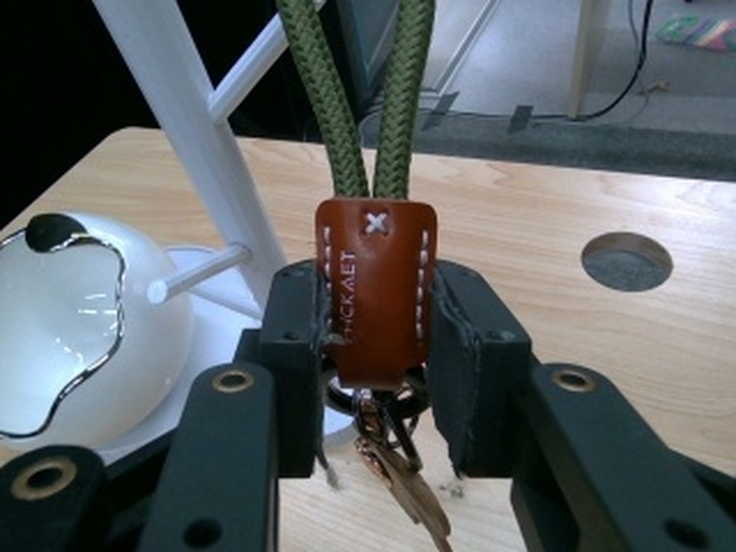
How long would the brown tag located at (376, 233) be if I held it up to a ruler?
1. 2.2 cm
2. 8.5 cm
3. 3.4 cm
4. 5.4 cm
3
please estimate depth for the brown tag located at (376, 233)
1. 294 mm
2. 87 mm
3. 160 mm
2
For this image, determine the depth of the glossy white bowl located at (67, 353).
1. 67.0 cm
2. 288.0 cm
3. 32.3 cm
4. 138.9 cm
3
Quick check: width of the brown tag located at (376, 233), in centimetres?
1.8 cm
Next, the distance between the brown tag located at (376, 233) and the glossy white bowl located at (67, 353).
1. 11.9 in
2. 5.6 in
1
